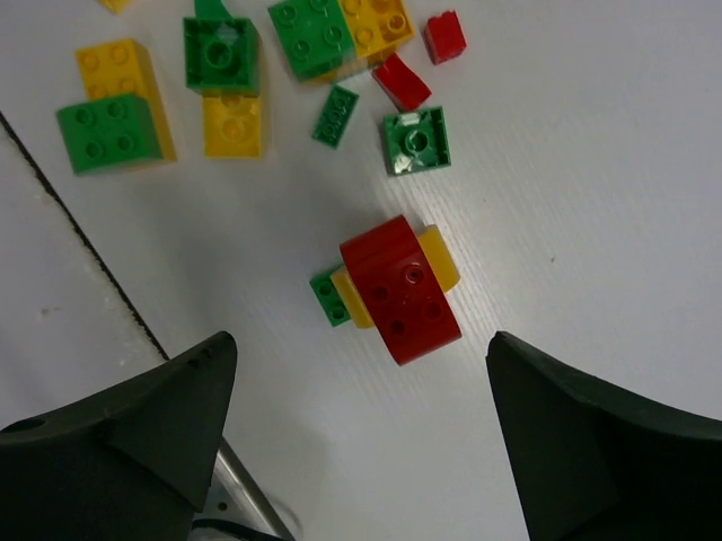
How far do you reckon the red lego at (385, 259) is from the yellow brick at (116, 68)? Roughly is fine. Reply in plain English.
The 3D distance between the red lego at (385, 259) and the yellow brick at (116, 68) comes to 7 in.
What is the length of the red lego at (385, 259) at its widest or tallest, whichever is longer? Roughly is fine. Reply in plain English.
End to end, the red lego at (385, 259) spans about 2 in.
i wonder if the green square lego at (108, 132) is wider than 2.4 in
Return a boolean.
false
